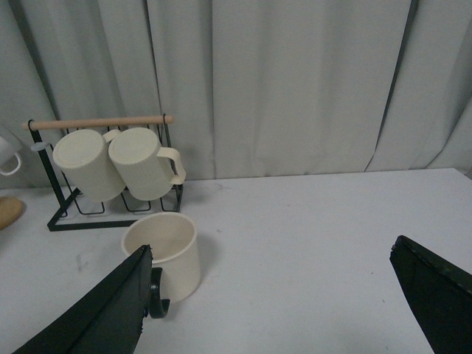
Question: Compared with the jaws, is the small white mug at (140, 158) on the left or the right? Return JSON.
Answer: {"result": "left"}

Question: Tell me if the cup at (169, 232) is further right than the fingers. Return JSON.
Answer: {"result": false}

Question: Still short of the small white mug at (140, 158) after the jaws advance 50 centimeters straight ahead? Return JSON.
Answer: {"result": false}

